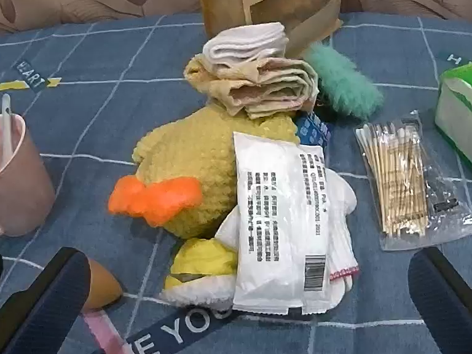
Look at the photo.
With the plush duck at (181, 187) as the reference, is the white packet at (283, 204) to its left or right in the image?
Right
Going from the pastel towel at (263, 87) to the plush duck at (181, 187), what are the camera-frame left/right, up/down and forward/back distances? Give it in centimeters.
5.0 cm left, then 6.5 cm down, then 4.0 cm back
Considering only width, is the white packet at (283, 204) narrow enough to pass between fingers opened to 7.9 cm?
Yes
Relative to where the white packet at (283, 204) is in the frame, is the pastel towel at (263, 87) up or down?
Up
